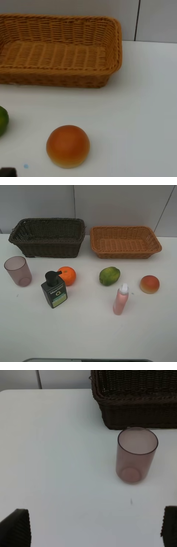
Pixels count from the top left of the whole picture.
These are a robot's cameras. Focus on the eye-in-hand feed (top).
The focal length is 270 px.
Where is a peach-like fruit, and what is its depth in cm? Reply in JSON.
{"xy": [68, 146], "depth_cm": 38.9}
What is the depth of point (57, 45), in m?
0.630
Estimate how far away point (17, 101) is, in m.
0.512
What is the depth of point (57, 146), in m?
0.391
